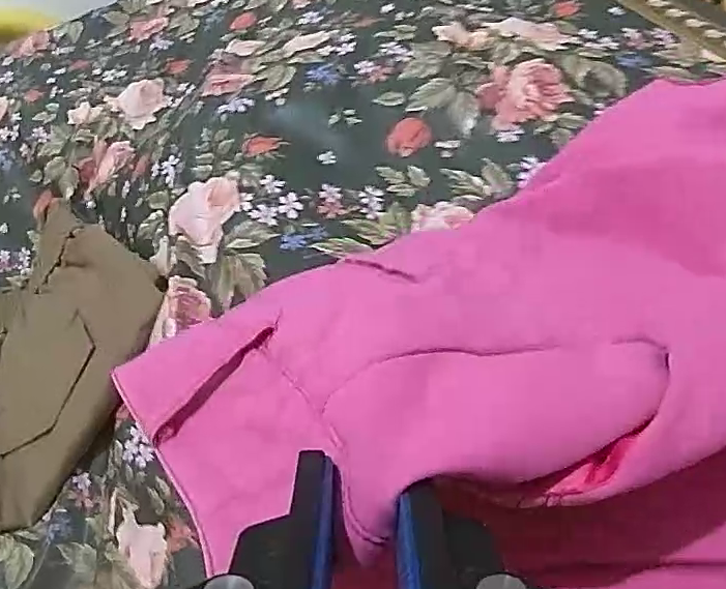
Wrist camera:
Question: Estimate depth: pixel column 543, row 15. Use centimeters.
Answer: 44.2 centimeters

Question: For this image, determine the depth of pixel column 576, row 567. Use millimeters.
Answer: 156 millimeters

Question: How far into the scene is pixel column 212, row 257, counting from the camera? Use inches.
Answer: 13.5 inches

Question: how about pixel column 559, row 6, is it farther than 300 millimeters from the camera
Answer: yes

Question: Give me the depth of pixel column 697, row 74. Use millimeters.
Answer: 379 millimeters

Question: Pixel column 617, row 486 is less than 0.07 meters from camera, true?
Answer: no

